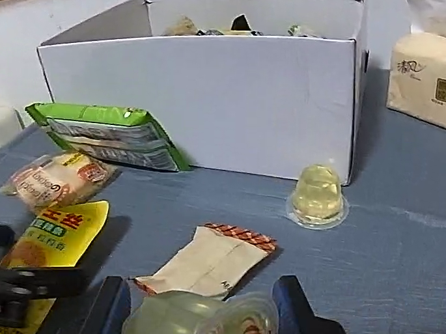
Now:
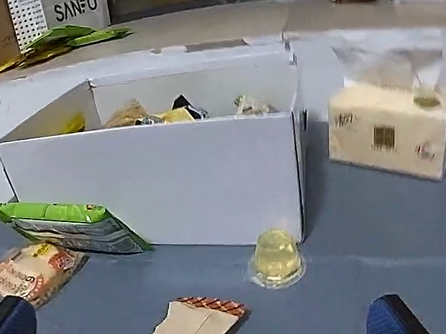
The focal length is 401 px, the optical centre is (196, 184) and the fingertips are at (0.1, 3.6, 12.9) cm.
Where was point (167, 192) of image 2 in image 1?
[211, 109]
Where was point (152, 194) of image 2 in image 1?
[196, 110]
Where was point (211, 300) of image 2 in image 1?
[242, 230]
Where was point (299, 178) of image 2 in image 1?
[354, 118]
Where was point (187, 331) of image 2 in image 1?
[211, 259]
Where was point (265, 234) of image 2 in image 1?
[310, 169]
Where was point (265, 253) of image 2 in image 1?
[307, 190]
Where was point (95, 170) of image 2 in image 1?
[140, 78]
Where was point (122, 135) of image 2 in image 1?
[172, 43]
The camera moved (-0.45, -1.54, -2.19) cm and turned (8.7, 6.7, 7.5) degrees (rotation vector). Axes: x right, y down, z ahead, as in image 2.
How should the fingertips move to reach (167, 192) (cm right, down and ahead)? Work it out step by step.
Same point in image 1: (211, 109)
Lens distortion: small
With the camera's turn undone = (211, 109) rotated by (-8.7, -6.7, -7.5) degrees = (158, 172)
Shift in y = 172 - 192 = -20 px
Pixels from centre = 172 - 184 = -12 px
Depth = (focal length · move down - pixels from centre · move ahead) / shift = (401 · (-1.54) - (-12) · (-2.19)) / (-20) = (-617.54 - 26.28) / (-20) = -643.82 / (-20) = 32.2 cm
Right of the camera = (x - centre x) · depth / focal length = (167 - 196) · 32.2 / 401 = -2.3 cm
Down from the camera = (y - centre y) · depth / focal length = (192 - 184) · 32.2 / 401 = 0.6 cm
Offset = (right, down, depth) - fingertips = (-2.3, 0.6, 32.2) - (0.1, 3.6, 12.9) = (-2.4, -3.0, 19.3) cm
Is that point where the fingertips would close? no
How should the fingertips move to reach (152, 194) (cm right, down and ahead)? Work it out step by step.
Same point in image 1: (196, 110)
Lens distortion: small
With the camera's turn undone = (196, 110) rotated by (-8.7, -6.7, -7.5) degrees = (144, 175)
Shift in y = 175 - 194 = -19 px
Pixels from centre = 175 - 184 = -9 px
Depth = (focal length · move down - pixels from centre · move ahead) / shift = (401 · (-1.54) - (-9) · (-2.19)) / (-19) = (-617.54 - 19.71) / (-19) = -637.25 / (-19) = 33.5 cm
Right of the camera = (x - centre x) · depth / focal length = (152 - 196) · 33.5 / 401 = -3.7 cm
Down from the camera = (y - centre y) · depth / focal length = (194 - 184) · 33.5 / 401 = 0.8 cm
Offset = (right, down, depth) - fingertips = (-3.7, 0.8, 33.5) - (0.1, 3.6, 12.9) = (-3.8, -2.8, 20.6) cm
Is that point where the fingertips would close? no
